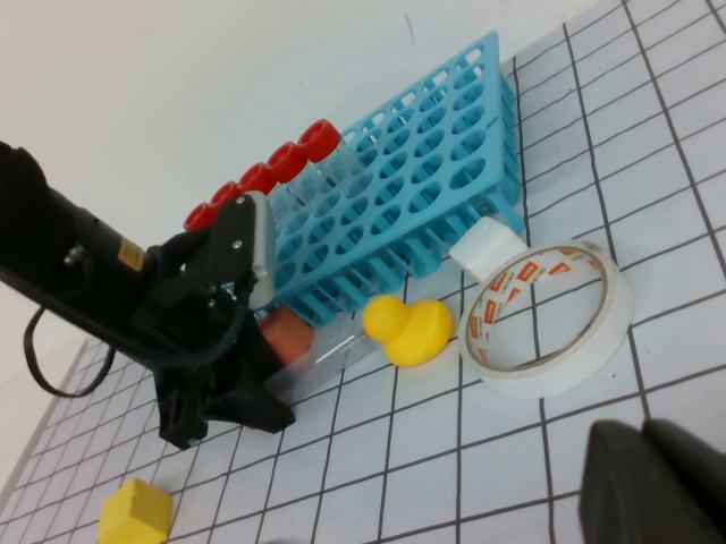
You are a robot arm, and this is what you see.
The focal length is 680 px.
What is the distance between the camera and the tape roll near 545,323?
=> Roughly 341 millimeters
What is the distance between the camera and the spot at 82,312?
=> Roughly 345 millimeters
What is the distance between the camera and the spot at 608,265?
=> Roughly 318 millimeters
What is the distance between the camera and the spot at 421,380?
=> Roughly 374 millimeters
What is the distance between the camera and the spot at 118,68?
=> Roughly 624 millimeters
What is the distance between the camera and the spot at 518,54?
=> Roughly 537 millimeters
